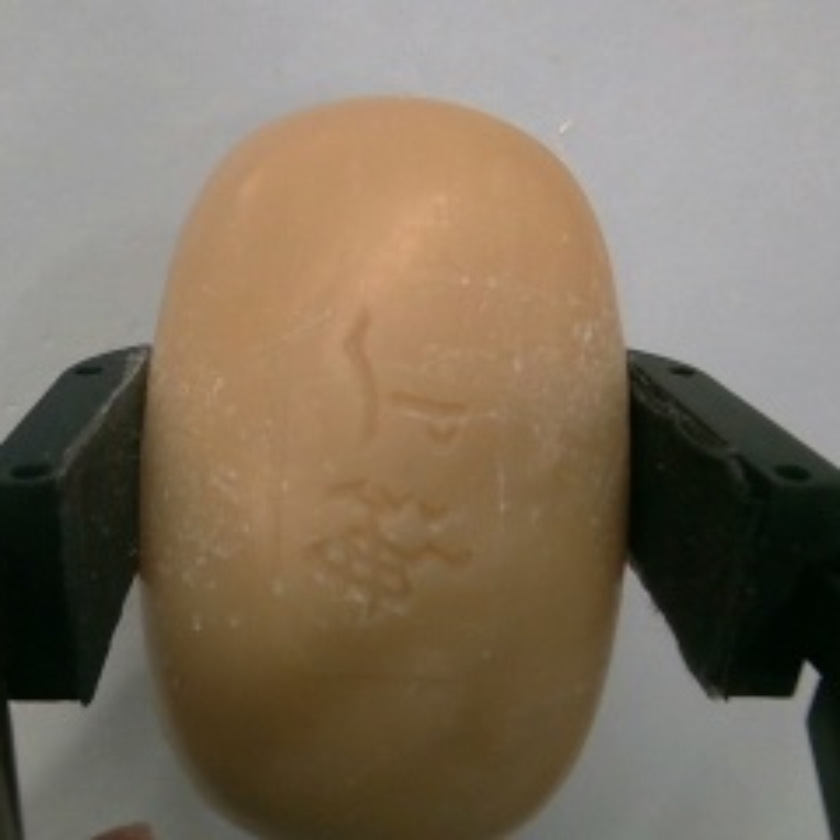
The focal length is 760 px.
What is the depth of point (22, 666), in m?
0.078
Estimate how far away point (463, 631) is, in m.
0.081
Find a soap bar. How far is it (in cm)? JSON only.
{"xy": [386, 414], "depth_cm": 8.1}
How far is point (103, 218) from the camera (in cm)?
13.9
